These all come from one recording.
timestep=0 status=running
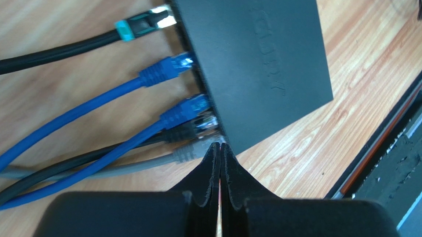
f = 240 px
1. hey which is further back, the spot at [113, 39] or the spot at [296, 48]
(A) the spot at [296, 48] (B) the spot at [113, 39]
A
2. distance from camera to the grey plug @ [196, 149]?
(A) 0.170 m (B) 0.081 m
A
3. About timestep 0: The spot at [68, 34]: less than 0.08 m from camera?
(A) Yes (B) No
B
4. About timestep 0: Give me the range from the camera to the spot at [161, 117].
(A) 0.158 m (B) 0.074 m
A
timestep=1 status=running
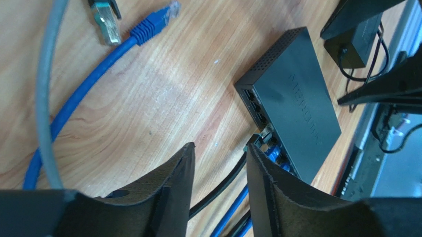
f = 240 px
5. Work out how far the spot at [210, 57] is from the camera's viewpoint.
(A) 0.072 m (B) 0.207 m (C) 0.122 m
B
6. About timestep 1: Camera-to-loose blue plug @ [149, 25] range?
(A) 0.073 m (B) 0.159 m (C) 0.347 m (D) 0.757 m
B
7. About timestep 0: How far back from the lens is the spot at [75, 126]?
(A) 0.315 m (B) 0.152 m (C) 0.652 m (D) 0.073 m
B
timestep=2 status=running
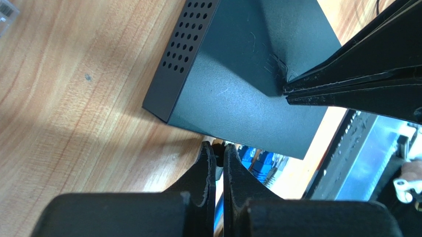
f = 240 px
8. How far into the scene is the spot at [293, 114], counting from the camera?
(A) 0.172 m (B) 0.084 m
A
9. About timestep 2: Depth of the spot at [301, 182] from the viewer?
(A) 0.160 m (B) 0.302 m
B
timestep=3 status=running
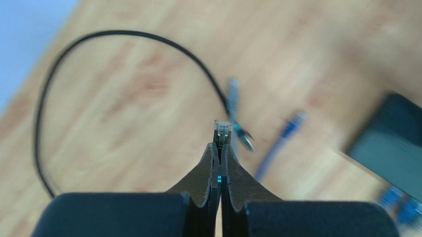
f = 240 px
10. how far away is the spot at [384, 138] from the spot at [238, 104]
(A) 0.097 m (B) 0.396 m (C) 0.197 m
C
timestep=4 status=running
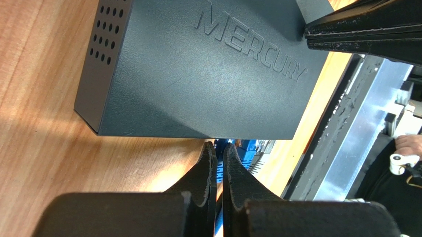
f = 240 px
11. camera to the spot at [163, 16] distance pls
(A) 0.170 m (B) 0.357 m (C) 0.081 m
C
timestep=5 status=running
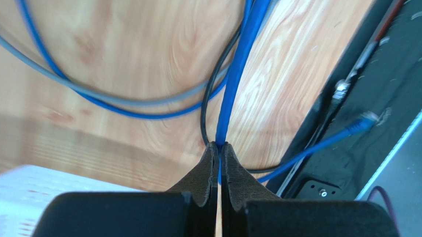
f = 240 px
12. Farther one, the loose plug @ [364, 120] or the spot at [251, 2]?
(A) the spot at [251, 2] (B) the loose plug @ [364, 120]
B
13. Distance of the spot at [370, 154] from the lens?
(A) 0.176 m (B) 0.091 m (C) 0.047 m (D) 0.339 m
D
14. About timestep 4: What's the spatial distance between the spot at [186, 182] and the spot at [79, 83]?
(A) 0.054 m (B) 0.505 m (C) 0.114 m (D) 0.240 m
A
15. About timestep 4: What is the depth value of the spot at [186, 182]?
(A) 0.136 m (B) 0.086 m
B
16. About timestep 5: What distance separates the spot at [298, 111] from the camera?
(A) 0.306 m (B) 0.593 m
A
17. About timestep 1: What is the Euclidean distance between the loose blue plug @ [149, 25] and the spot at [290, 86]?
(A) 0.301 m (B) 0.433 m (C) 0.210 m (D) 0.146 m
D
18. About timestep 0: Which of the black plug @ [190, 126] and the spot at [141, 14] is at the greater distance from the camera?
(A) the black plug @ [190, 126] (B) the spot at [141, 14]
A
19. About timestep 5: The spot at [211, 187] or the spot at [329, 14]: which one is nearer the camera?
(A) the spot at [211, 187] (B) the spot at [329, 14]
A
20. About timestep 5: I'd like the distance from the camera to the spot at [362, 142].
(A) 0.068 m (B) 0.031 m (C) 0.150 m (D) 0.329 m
D
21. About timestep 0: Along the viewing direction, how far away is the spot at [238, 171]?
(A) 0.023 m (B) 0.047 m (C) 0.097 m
C
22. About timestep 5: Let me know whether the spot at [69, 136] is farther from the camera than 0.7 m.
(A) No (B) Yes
A
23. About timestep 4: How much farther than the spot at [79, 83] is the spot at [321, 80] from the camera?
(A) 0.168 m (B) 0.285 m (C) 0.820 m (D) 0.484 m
A
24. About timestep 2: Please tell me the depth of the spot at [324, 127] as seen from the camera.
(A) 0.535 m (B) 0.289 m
B
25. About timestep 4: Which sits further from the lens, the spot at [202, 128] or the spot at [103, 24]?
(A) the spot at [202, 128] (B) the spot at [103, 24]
A
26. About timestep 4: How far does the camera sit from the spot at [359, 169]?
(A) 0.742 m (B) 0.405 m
A
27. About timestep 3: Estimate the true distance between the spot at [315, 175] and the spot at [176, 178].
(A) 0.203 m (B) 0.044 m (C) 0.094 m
A
